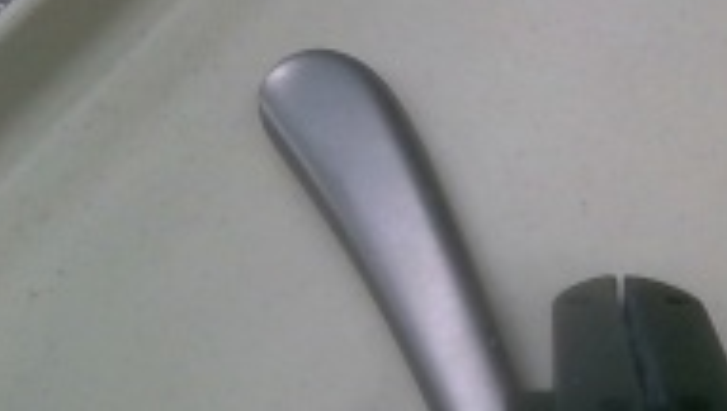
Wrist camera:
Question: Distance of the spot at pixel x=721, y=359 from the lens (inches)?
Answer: It's about 3.1 inches away.

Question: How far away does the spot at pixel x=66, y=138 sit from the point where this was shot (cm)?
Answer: 13.7 centimeters or so.

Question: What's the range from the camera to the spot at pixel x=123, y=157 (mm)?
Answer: 134 millimeters.

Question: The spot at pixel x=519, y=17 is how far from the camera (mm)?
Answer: Looks like 134 millimeters.

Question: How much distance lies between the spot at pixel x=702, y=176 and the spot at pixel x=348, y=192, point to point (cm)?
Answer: Around 5.3 centimeters, point to point.

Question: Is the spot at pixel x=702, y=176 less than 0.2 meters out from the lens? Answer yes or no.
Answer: yes

